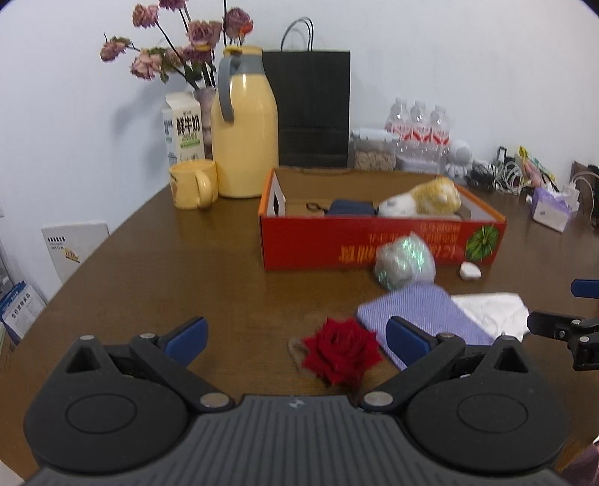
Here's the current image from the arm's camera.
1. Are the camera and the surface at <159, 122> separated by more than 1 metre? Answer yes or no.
No.
